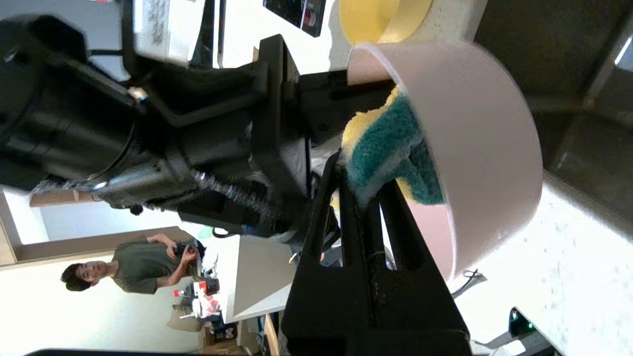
Q: How much extra depth does the point at (57, 262) have over the point at (252, 285)?
A) 2.12 m
B) 1.40 m
A: B
Q: From where this photo was taken, how far away is the point at (237, 248)?
A) 0.88 m
B) 1.52 m
A: B
Q: Is the distance from the camera to the point at (597, 12) smaller than the distance from the camera to the point at (20, 348)?
A) No
B) Yes
A: B
Q: Which is further into the scene, the point at (217, 291) or the point at (583, 128)?
A) the point at (583, 128)
B) the point at (217, 291)
A: B
